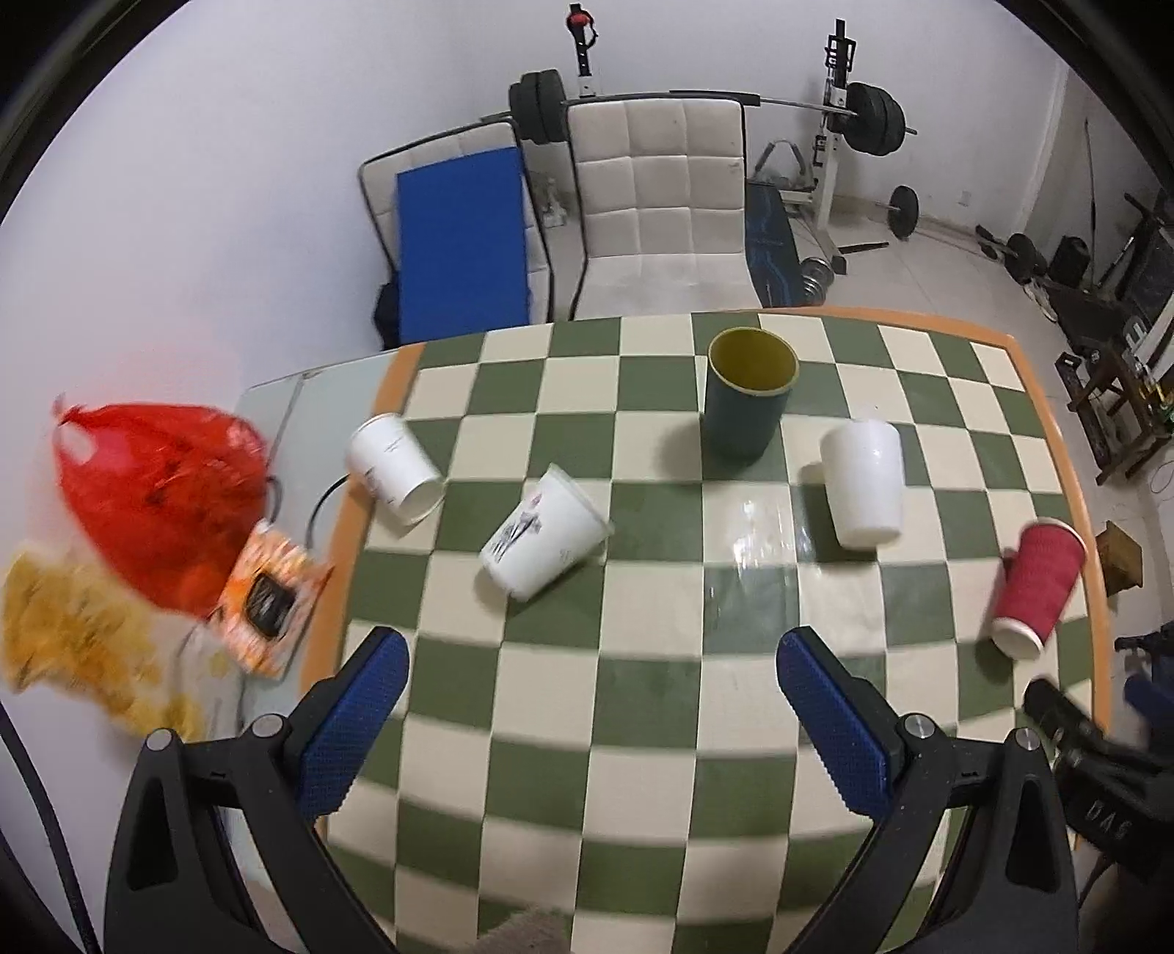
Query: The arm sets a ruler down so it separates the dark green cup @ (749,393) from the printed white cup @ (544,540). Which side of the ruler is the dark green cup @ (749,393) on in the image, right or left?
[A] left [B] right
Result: [B] right
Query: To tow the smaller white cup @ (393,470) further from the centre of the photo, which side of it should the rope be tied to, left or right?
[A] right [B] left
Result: [B] left
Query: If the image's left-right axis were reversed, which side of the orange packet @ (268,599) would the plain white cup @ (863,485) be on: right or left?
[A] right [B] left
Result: [B] left
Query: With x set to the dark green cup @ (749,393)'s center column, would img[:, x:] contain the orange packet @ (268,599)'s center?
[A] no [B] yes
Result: [A] no
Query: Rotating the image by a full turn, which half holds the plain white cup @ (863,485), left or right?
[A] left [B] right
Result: [B] right
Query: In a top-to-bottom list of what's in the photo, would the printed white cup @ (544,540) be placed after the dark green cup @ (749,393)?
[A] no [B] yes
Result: [B] yes
